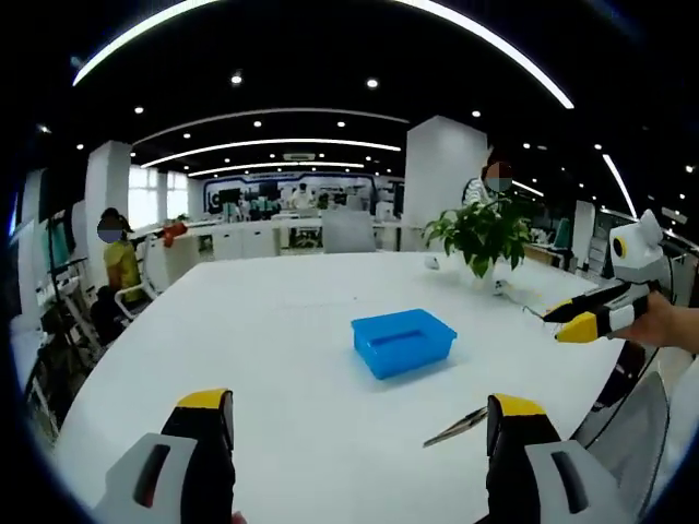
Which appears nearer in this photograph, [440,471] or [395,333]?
[440,471]

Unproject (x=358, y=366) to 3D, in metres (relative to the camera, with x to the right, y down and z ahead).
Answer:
(-0.004, 0.147, 0.383)

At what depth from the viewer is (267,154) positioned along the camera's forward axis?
4.896 m

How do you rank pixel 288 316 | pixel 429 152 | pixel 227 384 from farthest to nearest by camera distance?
pixel 429 152 > pixel 288 316 > pixel 227 384

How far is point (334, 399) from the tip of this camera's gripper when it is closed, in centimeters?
22.9

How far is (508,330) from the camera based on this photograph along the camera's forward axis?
0.494 meters

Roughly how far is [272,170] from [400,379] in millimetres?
5868

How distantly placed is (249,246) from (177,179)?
4.713 meters

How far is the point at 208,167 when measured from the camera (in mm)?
4561

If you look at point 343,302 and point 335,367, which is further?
point 343,302

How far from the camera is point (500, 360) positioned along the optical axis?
1.256ft

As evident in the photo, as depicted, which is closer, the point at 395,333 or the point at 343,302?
the point at 395,333

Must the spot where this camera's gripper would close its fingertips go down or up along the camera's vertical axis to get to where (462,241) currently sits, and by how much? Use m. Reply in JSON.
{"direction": "up", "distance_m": 0.198}

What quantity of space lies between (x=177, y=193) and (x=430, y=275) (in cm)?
670.5

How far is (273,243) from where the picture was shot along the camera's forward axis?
2571 mm

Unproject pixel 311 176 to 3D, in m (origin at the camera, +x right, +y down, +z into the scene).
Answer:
(-1.186, -2.552, 5.040)

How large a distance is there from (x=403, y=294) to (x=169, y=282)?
2948mm

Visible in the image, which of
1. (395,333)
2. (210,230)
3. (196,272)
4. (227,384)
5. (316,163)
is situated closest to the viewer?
(227,384)

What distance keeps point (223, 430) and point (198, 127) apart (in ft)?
15.734

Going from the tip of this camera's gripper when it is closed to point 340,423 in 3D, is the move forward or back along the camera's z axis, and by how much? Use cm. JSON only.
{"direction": "forward", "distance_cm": 15.1}

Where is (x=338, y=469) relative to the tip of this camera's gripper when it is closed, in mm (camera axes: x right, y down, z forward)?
(-30, 156, 81)

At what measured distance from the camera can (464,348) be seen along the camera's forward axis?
1.416 ft

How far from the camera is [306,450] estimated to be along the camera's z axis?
22.0 centimetres

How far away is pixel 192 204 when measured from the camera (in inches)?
185.82

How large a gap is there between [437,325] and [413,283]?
36.9 centimetres

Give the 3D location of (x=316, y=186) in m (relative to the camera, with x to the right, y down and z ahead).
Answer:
(-1.074, -2.299, 5.097)

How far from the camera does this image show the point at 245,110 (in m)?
2.512
